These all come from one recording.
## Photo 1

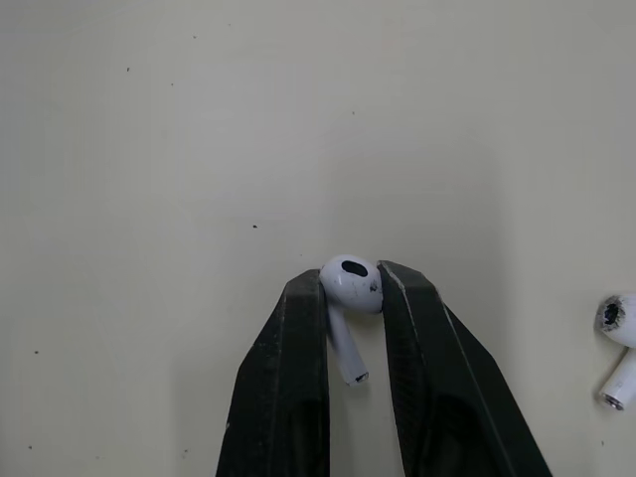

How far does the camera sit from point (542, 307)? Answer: Point (542, 307) sits about 10.4cm away.
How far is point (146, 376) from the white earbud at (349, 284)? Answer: Close to 5.8cm.
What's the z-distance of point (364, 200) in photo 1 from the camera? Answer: 10.4cm or so.
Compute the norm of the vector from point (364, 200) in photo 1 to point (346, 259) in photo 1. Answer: Best guess: 1.9cm.
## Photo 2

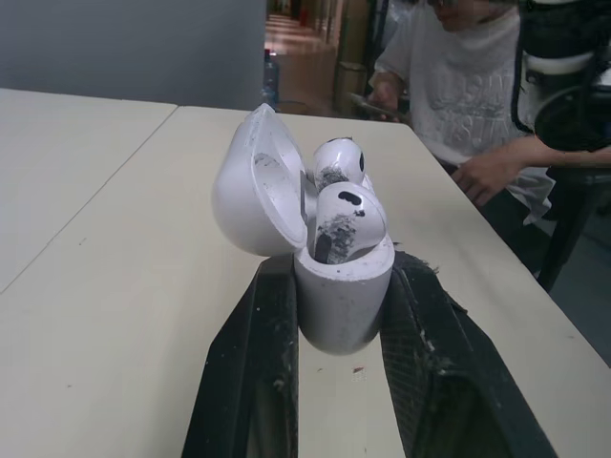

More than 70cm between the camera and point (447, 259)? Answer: no
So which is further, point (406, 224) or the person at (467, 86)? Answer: The person at (467, 86) sits farther back.
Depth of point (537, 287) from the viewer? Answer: Point (537, 287) sits about 29.6cm away.
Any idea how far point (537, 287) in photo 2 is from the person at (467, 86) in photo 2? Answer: Just about 78.1cm.
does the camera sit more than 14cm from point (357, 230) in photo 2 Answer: no
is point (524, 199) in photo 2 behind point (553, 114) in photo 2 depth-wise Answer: yes
